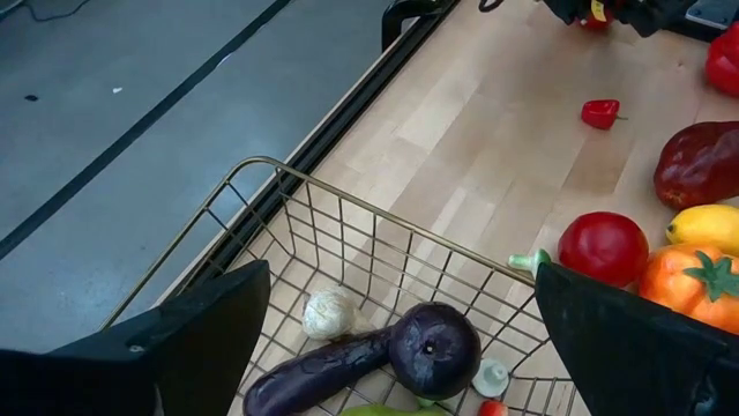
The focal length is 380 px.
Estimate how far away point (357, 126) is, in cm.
45.3
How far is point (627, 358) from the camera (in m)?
0.075
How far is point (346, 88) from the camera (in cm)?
160.8
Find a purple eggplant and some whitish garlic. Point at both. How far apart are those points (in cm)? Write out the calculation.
Purple eggplant: pixel (335, 364), depth ≈ 29.5 cm
Whitish garlic: pixel (328, 310), depth ≈ 31.1 cm
Difference across the image ≈ 4.0 cm
Depth difference = 31.1 − 29.5 = 1.6 cm
Distance = √(difference across the image² + depth difference²) = √(4.0² + 1.6²) = 4.3 cm
